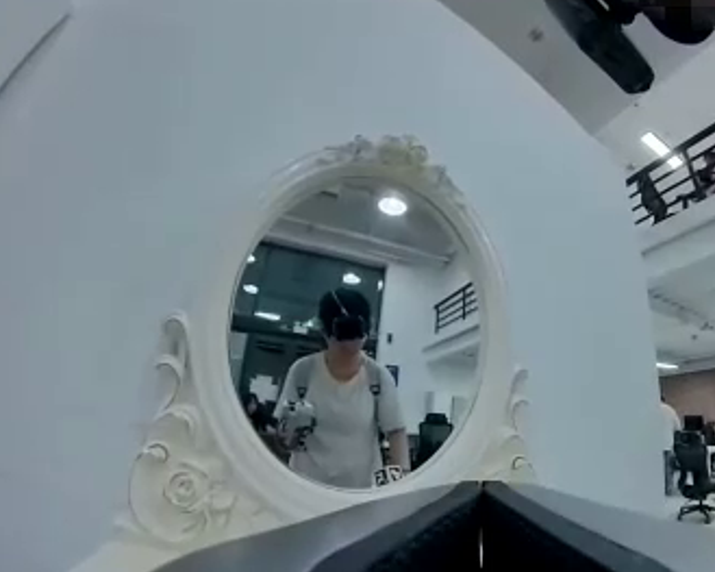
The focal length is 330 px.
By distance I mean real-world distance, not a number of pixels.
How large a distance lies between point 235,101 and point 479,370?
69.9 cm

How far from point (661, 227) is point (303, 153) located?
3389 millimetres

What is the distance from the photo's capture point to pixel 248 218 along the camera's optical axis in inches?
21.89

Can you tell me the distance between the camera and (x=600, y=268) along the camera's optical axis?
757 millimetres

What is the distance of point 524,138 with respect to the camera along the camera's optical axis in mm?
832

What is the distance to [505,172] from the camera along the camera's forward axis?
74.6 cm

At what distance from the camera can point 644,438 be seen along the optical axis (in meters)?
0.607

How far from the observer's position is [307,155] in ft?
1.996

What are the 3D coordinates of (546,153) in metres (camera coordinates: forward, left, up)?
(0.846, -0.539, 0.423)

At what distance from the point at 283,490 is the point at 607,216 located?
1.144 metres

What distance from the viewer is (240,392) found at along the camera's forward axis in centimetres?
48.1

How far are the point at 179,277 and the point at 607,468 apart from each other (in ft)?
3.116

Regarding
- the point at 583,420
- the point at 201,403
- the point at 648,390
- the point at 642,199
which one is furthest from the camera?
the point at 642,199

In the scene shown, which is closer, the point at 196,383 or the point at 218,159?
the point at 196,383

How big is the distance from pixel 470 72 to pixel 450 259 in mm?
632

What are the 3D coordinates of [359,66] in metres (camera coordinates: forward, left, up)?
(0.724, 0.024, 0.511)

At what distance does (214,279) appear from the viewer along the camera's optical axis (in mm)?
516

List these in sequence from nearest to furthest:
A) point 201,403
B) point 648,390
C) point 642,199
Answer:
1. point 201,403
2. point 648,390
3. point 642,199

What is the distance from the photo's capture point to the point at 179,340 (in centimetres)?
46.8

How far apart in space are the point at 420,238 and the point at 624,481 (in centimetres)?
80.1

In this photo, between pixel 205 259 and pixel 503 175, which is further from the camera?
pixel 503 175

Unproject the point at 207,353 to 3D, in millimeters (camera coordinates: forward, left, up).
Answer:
(475, 215, -90)

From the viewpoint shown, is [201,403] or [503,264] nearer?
[201,403]
